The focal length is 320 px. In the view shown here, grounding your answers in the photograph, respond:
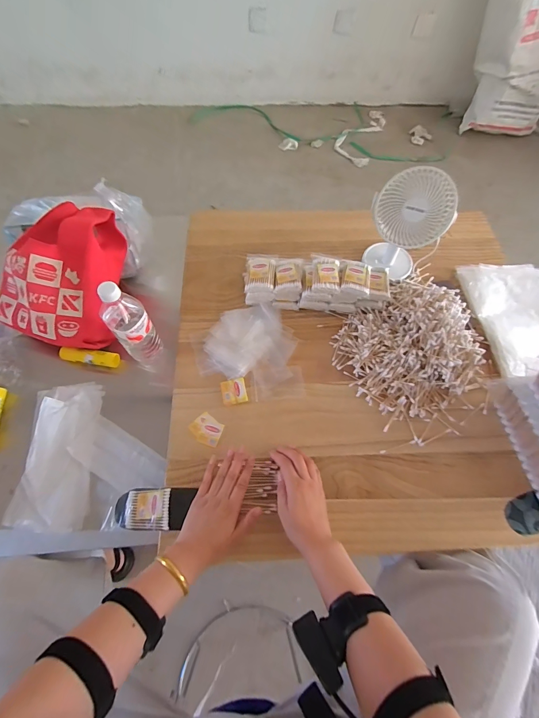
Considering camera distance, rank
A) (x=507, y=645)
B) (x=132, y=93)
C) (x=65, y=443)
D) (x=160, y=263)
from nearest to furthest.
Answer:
1. (x=507, y=645)
2. (x=65, y=443)
3. (x=160, y=263)
4. (x=132, y=93)

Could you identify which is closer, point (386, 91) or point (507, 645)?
point (507, 645)

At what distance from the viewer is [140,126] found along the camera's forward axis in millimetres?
1733

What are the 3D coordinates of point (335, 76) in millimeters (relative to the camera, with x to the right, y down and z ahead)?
(368, -1570, 1783)

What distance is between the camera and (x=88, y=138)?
164.5cm

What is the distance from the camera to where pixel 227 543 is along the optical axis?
469 millimetres

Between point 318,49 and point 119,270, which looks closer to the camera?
point 119,270

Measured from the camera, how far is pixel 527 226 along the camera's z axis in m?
1.68

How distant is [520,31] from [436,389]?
1.96 m

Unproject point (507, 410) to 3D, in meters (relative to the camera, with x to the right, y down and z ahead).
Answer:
(0.434, 0.094, 0.586)

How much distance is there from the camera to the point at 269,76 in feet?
5.69

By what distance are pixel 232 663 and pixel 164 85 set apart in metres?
2.50

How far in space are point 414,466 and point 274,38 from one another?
207.3cm

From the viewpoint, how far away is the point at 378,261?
0.74 m

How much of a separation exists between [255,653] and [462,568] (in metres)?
0.66

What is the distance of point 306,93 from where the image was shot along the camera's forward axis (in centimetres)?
184.8

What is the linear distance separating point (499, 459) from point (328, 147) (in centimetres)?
179.7

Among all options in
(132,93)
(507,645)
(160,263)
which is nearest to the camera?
(507,645)

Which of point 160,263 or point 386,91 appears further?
point 386,91

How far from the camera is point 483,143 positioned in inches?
73.34

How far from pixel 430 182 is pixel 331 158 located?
4.521 feet

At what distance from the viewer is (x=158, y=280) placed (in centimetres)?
81.0

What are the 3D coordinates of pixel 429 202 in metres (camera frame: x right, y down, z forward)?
(0.292, -0.285, 0.586)
